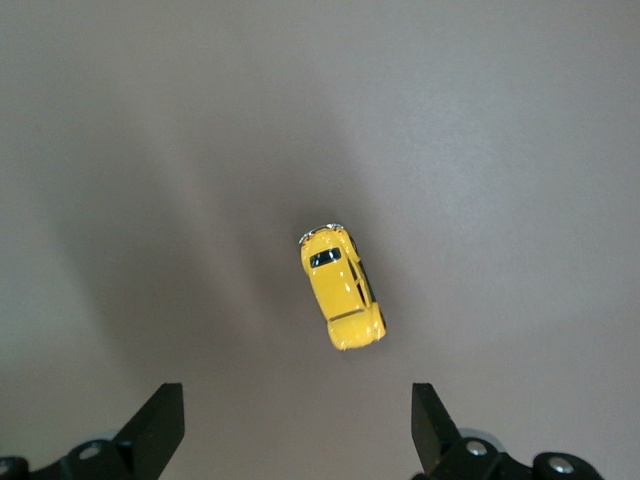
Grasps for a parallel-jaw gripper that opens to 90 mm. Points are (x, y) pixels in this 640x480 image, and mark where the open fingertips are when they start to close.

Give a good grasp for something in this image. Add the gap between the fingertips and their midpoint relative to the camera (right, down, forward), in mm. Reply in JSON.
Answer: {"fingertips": [[309, 296], [378, 272]], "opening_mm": 63, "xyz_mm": [17, 35, 333]}

